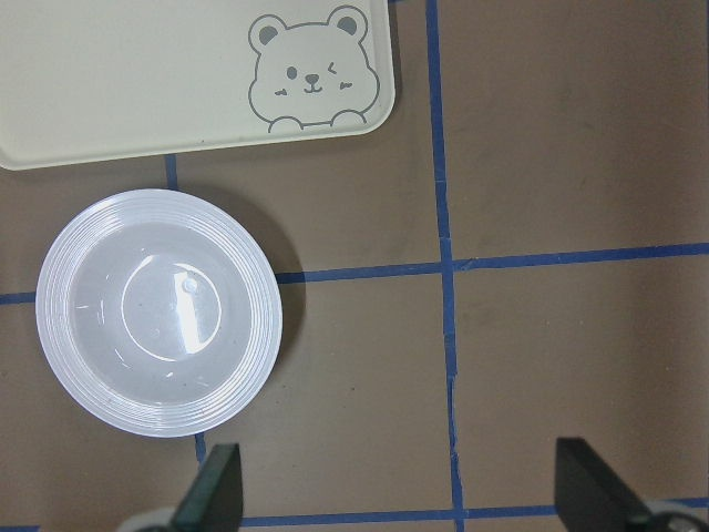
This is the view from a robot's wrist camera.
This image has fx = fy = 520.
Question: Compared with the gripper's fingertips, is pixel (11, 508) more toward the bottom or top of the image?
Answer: Bottom.

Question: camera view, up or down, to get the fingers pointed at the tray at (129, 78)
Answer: Up.

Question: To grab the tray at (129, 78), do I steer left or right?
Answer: Left.

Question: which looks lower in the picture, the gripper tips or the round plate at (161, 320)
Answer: The gripper tips.

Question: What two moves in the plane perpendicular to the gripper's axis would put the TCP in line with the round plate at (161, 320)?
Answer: Left 20 centimeters, down 3 centimeters.

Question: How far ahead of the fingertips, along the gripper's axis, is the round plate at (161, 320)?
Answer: About 32 centimeters.

